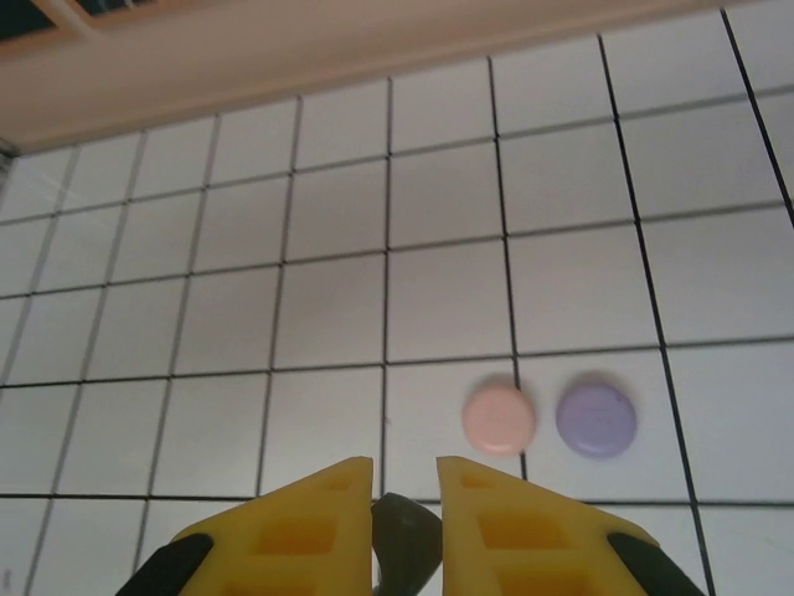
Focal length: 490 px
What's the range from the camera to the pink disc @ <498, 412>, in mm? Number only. 330
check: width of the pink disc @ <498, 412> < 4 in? yes
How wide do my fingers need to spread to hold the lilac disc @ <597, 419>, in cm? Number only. 4.8
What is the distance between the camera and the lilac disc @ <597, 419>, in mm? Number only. 311
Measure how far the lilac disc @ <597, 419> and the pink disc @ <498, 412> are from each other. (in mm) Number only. 63
